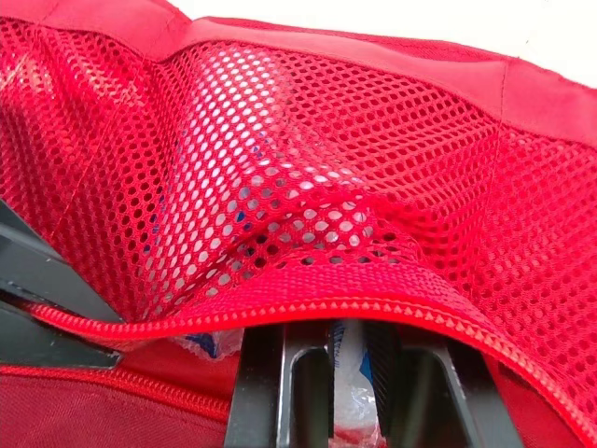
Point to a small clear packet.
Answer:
(347, 374)

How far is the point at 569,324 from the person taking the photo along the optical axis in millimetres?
91

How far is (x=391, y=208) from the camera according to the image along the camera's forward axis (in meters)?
0.08

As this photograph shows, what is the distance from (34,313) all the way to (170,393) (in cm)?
4.0

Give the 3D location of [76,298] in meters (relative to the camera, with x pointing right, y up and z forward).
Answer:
(-0.042, -0.014, 0.068)

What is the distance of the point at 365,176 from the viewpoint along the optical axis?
8.6 centimetres

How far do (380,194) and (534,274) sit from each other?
0.05m

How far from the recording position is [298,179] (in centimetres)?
8.0

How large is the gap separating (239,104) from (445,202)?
6.3 cm

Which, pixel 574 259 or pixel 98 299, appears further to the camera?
pixel 574 259

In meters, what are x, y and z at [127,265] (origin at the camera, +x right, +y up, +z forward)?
(-0.047, -0.011, 0.097)

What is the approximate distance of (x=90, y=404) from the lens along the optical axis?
88 mm

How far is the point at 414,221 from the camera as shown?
8.7 cm

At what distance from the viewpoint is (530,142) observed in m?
0.12

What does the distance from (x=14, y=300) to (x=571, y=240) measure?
0.13 metres

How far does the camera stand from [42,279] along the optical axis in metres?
0.06

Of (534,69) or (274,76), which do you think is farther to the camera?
(534,69)
